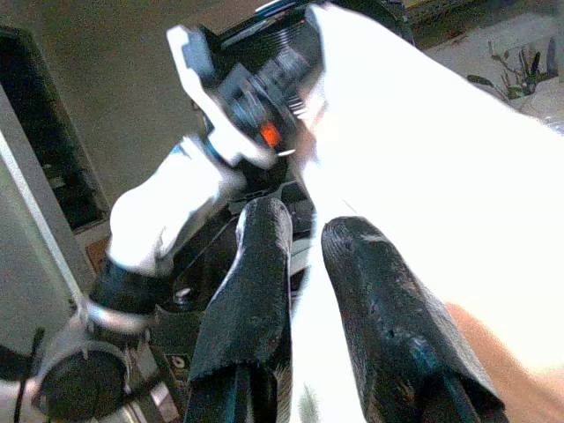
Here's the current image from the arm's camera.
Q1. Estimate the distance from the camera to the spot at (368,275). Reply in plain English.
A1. About 6.8 cm from the camera.

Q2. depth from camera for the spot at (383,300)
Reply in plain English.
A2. Roughly 6.3 cm.

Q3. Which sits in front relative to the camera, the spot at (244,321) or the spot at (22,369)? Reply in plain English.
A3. Closer: the spot at (244,321)

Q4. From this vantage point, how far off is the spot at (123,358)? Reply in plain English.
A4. That's 30.9 cm.

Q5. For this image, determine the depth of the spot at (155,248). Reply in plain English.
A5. I'd estimate 30.5 cm.

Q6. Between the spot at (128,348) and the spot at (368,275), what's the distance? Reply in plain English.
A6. My estimate is 30.9 cm.

